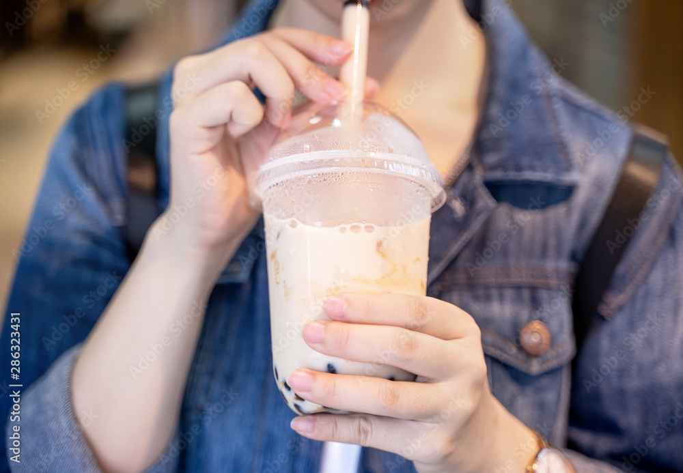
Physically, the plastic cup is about 156 mm in length.
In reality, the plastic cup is 87 mm wide.
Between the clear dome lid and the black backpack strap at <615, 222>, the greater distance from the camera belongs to the black backpack strap.
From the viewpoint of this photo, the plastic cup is 298 mm away.
